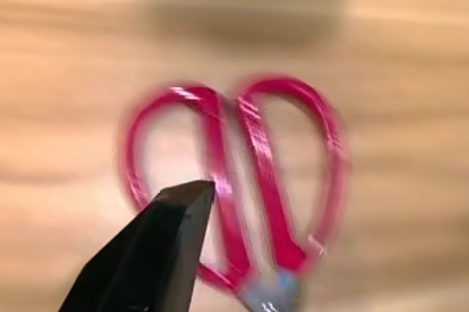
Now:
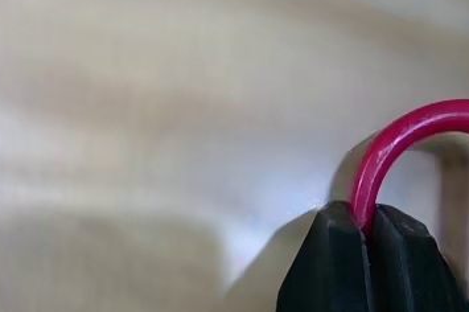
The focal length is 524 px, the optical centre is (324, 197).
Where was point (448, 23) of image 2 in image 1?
[134, 50]
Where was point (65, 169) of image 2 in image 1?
out of view
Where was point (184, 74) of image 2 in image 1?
out of view
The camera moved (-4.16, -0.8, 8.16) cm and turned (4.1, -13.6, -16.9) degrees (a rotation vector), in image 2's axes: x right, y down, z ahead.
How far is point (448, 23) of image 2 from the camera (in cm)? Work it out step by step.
Same point in image 1: (134, 50)
Lens distortion: small
Without the rotation = (134, 50) rotated by (-4.1, 13.6, 16.9) degrees = (308, 67)
Disparity in x = 308 - 448 = -140 px
Pixels from centre = 308 - 324 = -16 px
Depth = (focal length · move right - pixels from centre · move ahead) / disparity = (524 · (-4.16) - (-16) · 8.16) / (-140) = (-2179.84 - (-130.56)) / (-140) = -2049.28 / (-140) = 14.6 cm
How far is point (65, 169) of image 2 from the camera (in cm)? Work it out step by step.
Same point in image 1: out of view, so can't triangulate
Depth ≈ 12.2 cm
